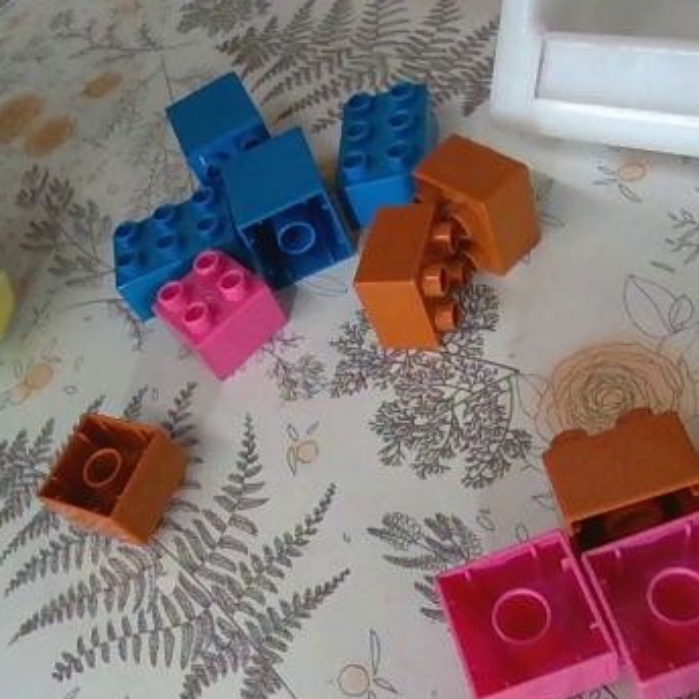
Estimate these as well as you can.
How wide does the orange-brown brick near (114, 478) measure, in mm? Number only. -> 37
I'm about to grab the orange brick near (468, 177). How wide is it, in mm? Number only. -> 26
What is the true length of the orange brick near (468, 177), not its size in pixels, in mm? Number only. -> 42
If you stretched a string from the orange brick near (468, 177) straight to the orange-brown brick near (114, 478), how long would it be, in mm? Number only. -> 139
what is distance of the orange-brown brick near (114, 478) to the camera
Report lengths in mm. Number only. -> 237
